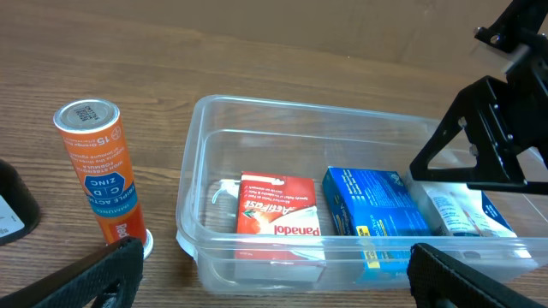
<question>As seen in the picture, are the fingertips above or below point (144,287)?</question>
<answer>Above</answer>
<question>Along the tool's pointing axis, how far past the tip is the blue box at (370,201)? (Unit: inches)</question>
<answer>5.6 inches</answer>
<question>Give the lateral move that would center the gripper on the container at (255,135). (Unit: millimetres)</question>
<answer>Left 18 millimetres</answer>
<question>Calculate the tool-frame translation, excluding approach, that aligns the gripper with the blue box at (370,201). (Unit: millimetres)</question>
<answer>Right 89 millimetres, then down 81 millimetres</answer>
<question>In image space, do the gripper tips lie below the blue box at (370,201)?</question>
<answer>Yes</answer>
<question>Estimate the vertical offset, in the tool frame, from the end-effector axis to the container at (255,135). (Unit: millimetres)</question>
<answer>Down 26 millimetres</answer>
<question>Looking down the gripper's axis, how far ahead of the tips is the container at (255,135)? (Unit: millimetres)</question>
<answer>172 millimetres</answer>
